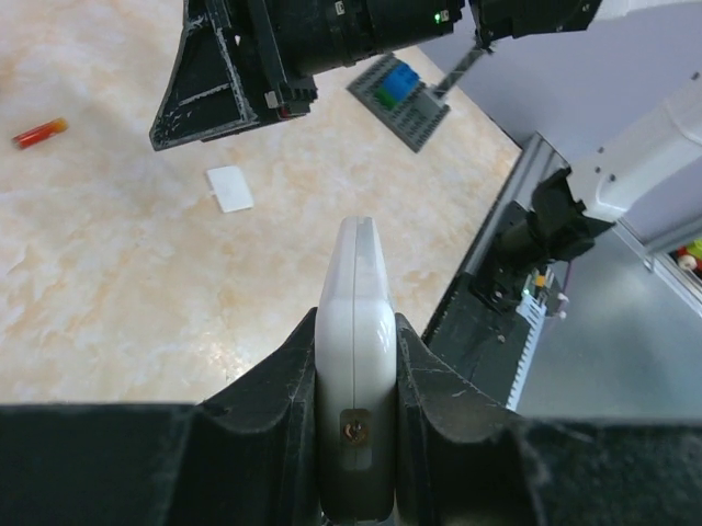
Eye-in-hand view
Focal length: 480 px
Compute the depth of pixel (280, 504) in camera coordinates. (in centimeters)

6.5 cm

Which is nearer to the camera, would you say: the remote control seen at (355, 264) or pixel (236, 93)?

The remote control seen at (355, 264)

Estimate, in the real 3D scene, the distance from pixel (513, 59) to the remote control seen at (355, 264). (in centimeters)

79.0 cm

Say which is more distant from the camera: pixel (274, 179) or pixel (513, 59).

Pixel (513, 59)

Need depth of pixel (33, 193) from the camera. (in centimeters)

38.1 cm

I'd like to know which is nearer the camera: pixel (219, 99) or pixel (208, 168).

Pixel (219, 99)

